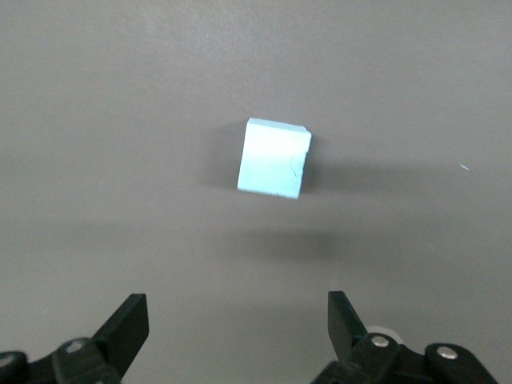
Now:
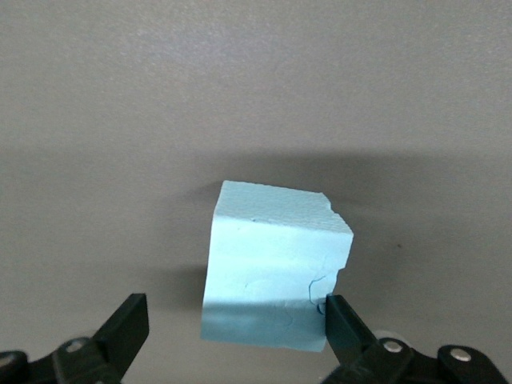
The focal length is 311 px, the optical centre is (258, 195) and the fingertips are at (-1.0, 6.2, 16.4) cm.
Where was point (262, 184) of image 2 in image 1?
[270, 120]
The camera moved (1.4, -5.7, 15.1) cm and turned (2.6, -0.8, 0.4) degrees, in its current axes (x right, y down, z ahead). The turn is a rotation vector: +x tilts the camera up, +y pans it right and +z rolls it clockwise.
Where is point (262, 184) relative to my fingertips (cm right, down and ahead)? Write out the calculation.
Match in image 1: (270, 120)
Lens distortion: small
With the camera's turn undone = (270, 120) rotated by (-2.6, 0.8, -0.4) degrees = (274, 135)
Parallax in y = 135 - 184 = -49 px
Pixels from centre = 135 - 195 = -60 px
Depth = (focal length × move down - pixels from centre × move ahead) / parallax = (311 × (-5.7) - (-60) × 15.1) / (-49) = (-1772.7 - (-906)) / (-49) = -866.7 / (-49) = 17.7 cm
Right of the camera = (x - centre x) × depth / focal length = (262 - 258) × 17.7 / 311 = 0.2 cm
Down from the camera = (y - centre y) × depth / focal length = (184 - 195) × 17.7 / 311 = -0.6 cm
From the fingertips = (right, down, depth) - fingertips = (0.2, -0.6, 17.7) - (-1.0, 6.2, 16.4) = (1.2, -6.8, 1.3) cm
Would closing now pinch that exact spot? no
